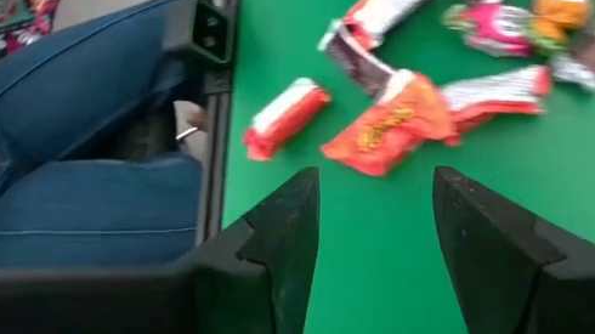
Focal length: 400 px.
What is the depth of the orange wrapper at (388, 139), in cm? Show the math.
True size ≈ 6.9 cm
Edges: (358, 170), (437, 91)
Size in pixels = √((437 − 358)² + (170 − 91)²) = 112 px
Depth = focal length × true size ÷ size in pixels = 400 × 6.9 ÷ 112 = 24.6 cm
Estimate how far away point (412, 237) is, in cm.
24.7
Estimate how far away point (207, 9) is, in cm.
30.8
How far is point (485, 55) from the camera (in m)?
0.259
